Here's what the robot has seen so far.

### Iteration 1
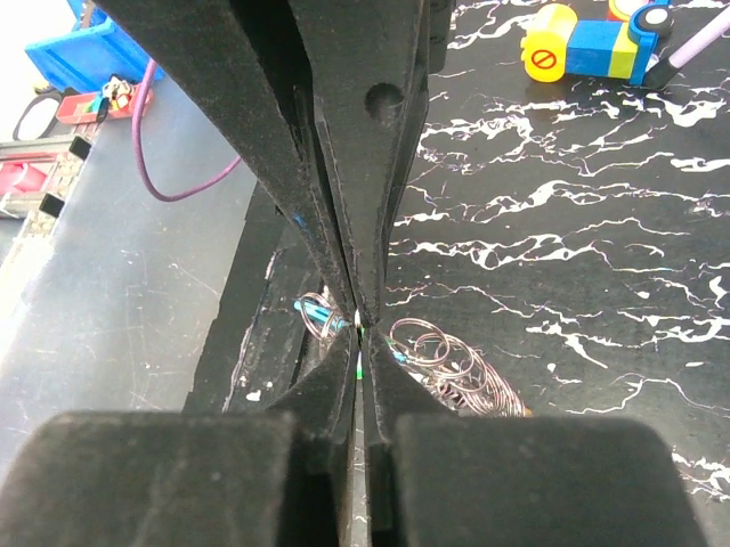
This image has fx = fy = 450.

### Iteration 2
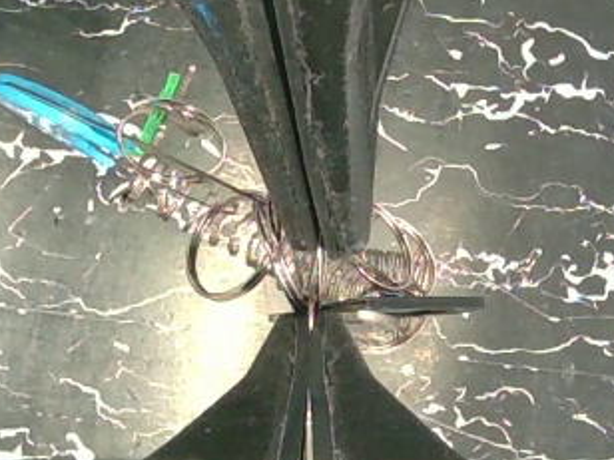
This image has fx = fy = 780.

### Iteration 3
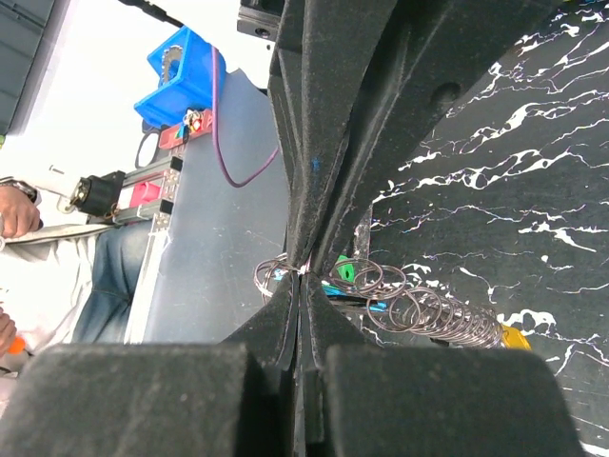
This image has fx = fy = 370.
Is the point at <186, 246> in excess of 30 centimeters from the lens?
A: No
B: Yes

B

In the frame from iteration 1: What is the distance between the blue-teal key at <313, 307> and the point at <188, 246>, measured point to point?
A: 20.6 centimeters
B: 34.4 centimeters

A

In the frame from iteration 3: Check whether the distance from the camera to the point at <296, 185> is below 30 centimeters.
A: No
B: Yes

B

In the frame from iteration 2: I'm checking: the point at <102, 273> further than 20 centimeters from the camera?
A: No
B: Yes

B

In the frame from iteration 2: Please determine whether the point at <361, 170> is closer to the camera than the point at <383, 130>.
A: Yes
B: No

A

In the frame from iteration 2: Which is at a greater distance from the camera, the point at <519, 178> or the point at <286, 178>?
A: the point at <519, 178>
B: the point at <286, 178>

A

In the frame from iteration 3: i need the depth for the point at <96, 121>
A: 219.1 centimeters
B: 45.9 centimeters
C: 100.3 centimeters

A

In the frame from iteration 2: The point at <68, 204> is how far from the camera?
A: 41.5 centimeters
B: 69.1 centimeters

A

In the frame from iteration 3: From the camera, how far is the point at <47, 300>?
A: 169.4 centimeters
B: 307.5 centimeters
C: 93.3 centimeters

C

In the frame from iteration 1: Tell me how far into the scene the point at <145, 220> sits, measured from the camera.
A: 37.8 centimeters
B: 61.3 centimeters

B

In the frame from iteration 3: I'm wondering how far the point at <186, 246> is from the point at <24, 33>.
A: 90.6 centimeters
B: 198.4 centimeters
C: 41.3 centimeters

B

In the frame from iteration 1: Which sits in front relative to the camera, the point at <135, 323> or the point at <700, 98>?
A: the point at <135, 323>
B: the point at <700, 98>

B

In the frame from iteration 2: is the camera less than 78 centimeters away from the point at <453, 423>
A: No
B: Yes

B

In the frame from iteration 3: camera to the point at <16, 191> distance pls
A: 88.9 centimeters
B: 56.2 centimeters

A

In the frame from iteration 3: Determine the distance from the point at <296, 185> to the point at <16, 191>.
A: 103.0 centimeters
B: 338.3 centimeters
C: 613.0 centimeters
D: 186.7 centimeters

A

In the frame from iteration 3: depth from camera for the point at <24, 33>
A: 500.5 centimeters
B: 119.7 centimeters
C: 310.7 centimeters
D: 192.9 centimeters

D

